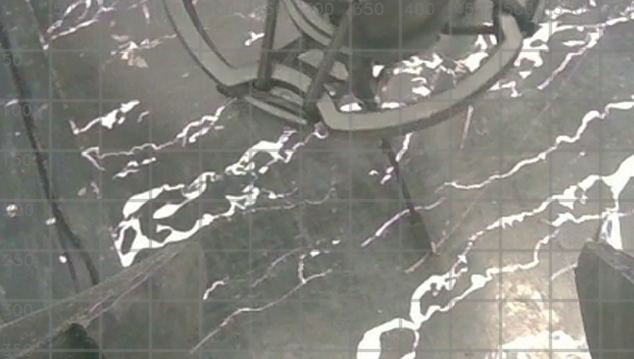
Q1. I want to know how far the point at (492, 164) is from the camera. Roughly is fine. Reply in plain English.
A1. The point at (492, 164) sits about 385 millimeters away.

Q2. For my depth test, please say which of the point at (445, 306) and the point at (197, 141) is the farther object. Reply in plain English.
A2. That would be the point at (197, 141).

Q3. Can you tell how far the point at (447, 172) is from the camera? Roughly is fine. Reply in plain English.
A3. Depth: 390 millimeters.

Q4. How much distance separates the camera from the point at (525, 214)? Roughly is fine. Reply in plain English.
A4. Looks like 371 millimeters.

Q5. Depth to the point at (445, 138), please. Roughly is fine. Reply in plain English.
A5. Roughly 398 millimeters.

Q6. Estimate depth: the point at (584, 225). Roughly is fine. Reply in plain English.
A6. Approximately 361 millimeters.

